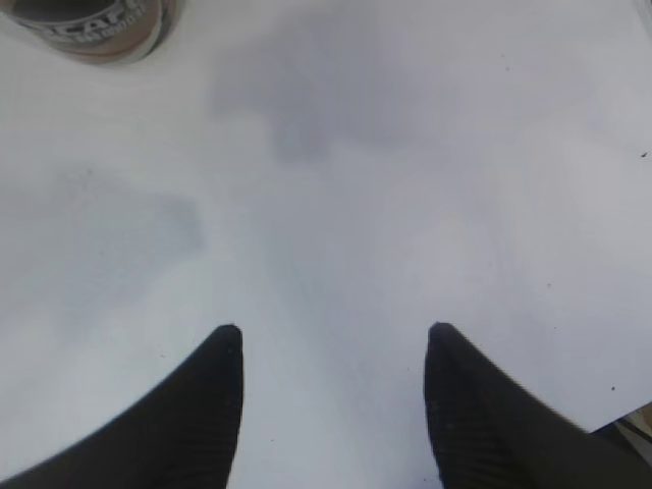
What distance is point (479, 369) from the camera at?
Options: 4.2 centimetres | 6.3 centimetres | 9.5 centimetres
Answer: 9.5 centimetres
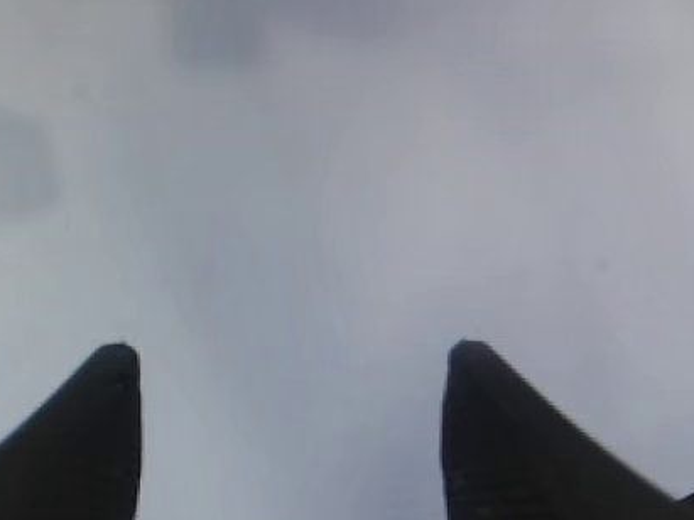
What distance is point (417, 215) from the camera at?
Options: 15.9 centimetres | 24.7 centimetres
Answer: 24.7 centimetres
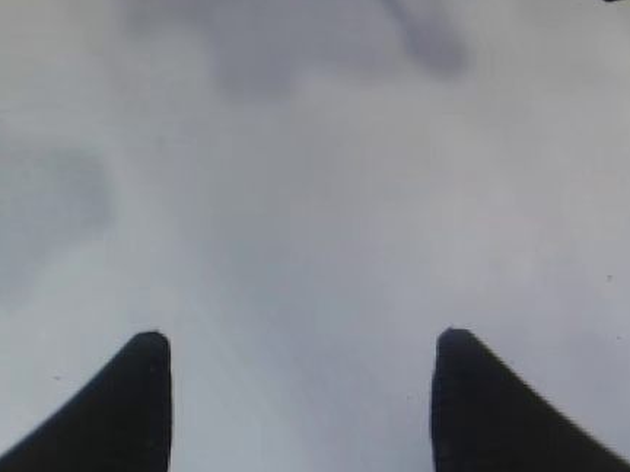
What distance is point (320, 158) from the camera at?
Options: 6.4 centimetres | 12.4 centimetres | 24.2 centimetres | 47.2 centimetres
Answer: 24.2 centimetres
